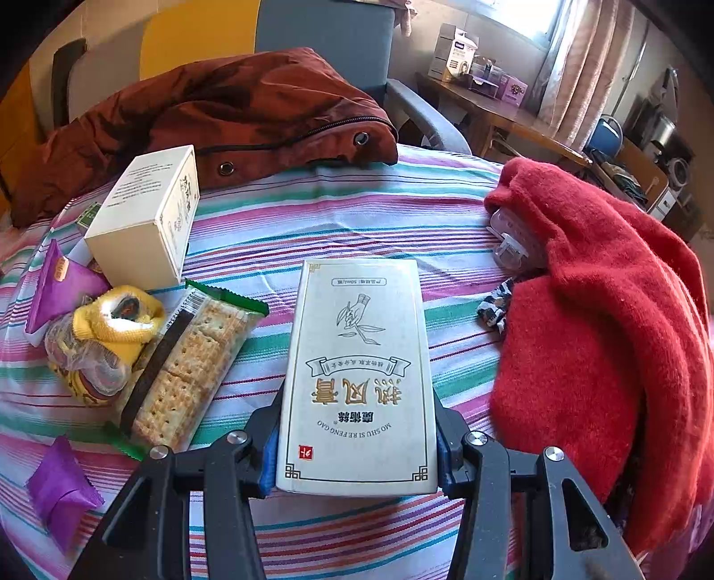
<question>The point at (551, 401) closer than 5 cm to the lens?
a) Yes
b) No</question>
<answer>b) No</answer>
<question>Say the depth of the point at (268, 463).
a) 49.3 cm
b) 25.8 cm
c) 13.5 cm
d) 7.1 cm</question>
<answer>d) 7.1 cm</answer>
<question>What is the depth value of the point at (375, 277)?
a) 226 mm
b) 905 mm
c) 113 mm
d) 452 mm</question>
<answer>c) 113 mm</answer>
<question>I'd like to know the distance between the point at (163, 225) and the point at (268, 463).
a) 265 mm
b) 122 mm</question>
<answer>b) 122 mm</answer>
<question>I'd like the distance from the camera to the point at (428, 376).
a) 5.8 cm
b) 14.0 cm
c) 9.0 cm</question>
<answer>c) 9.0 cm</answer>
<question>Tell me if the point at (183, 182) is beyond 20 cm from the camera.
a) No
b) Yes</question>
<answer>a) No</answer>
